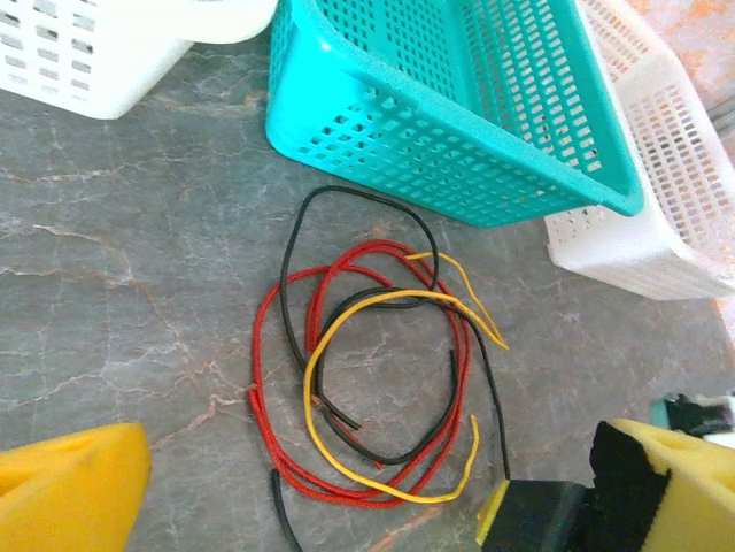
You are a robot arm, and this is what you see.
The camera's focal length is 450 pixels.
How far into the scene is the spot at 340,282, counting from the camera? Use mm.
264 millimeters

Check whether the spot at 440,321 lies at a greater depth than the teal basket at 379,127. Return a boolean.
true

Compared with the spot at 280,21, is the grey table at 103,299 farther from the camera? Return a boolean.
false

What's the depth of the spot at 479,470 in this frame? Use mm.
270 millimeters

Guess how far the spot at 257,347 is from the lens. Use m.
0.217 meters

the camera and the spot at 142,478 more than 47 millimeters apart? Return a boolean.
true

